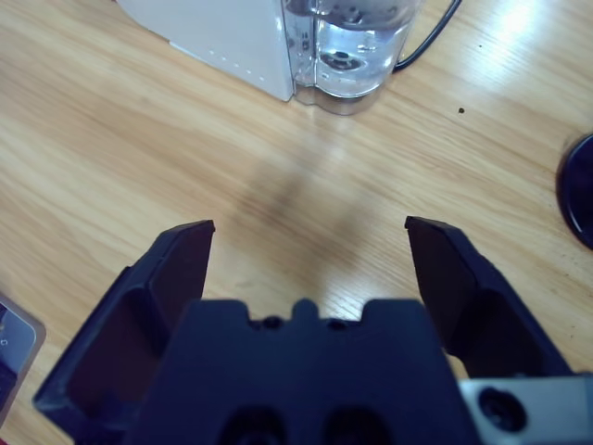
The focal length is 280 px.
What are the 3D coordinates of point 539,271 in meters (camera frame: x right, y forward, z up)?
(0.190, 0.220, -0.029)

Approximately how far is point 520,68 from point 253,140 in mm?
242

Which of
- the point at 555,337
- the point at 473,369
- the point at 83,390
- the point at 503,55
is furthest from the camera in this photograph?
the point at 503,55

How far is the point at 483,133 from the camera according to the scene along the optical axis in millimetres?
231

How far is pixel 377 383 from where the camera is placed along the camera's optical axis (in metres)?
0.043

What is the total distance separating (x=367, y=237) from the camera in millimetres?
227

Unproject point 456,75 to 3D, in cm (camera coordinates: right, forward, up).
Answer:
(13.2, 23.7, 13.9)

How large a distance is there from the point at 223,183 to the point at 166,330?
6.83 inches

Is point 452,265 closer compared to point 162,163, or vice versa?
point 452,265

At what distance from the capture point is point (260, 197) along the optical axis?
233 millimetres

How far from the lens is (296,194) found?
0.233m

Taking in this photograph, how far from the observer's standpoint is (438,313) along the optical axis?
0.095 meters

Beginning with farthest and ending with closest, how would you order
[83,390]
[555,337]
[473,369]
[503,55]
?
[503,55], [555,337], [473,369], [83,390]

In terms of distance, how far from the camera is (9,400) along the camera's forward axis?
0.710 feet

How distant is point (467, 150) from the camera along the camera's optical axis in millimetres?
231

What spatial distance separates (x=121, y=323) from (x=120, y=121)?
9.64 inches

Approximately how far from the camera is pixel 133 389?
0.071 metres

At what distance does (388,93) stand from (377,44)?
0.272 feet

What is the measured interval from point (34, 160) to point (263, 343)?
319mm

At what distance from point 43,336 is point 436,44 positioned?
0.423 meters

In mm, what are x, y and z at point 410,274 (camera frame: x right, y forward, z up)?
(86, 223, -32)

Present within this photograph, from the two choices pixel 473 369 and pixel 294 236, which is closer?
pixel 473 369

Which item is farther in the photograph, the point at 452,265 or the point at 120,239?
the point at 120,239
